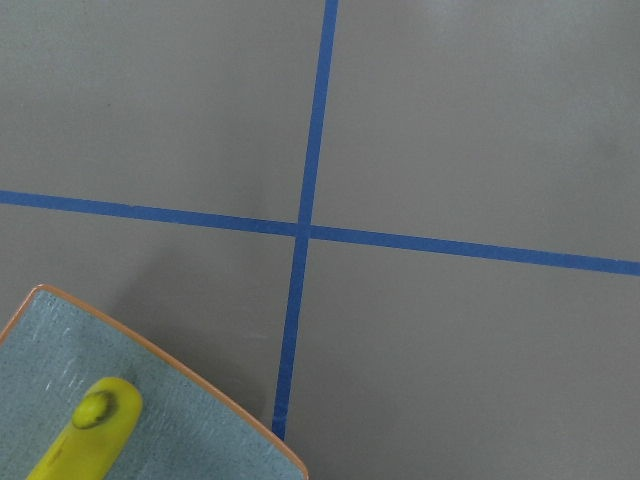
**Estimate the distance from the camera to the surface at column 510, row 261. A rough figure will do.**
34 centimetres

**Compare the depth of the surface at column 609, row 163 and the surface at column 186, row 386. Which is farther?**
The surface at column 609, row 163

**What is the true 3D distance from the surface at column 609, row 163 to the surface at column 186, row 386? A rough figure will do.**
34 centimetres

